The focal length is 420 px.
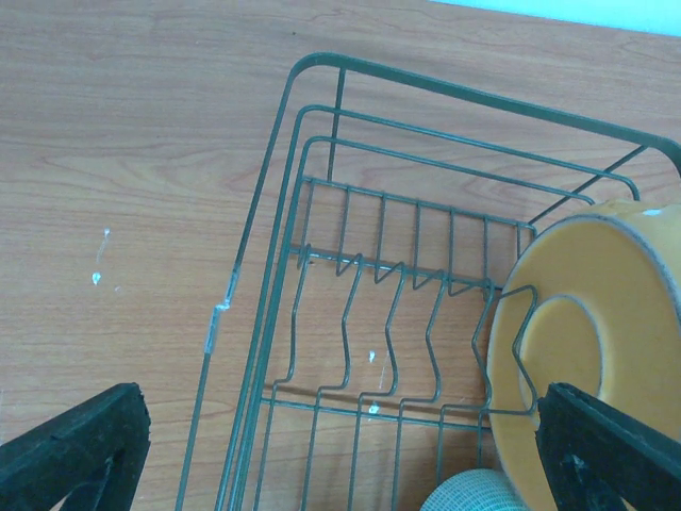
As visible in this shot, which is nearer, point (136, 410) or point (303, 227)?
point (136, 410)

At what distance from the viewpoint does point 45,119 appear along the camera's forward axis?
12.44 inches

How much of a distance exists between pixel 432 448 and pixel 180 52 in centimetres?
37.6

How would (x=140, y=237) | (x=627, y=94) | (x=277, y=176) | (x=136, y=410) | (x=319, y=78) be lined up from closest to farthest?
(x=136, y=410)
(x=140, y=237)
(x=277, y=176)
(x=319, y=78)
(x=627, y=94)

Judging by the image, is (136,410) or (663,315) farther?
(663,315)

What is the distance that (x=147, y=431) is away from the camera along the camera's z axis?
9.3 centimetres

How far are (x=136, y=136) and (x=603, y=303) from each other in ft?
1.100

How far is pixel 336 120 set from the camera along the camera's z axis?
0.273 meters

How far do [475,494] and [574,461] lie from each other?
0.218 metres

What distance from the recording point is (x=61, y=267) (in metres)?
0.292

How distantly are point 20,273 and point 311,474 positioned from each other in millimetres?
245

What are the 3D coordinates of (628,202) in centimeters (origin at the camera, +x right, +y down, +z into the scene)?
(15.3, -2.8, 21.7)

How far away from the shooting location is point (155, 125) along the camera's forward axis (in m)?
0.330

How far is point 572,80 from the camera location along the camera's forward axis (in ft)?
1.358

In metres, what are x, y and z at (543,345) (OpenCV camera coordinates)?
(0.126, 0.054, 0.252)

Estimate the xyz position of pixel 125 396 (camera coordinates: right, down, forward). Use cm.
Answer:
(-4.2, 2.8, 8.3)

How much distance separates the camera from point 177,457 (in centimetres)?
27.5

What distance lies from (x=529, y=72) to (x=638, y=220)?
0.898 ft

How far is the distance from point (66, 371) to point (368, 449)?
8.42 inches

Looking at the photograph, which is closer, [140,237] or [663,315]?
[663,315]

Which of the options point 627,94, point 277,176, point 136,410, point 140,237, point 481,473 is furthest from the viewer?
point 627,94

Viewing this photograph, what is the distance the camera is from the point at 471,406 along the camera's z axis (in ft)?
1.032

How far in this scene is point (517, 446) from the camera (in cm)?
25.7
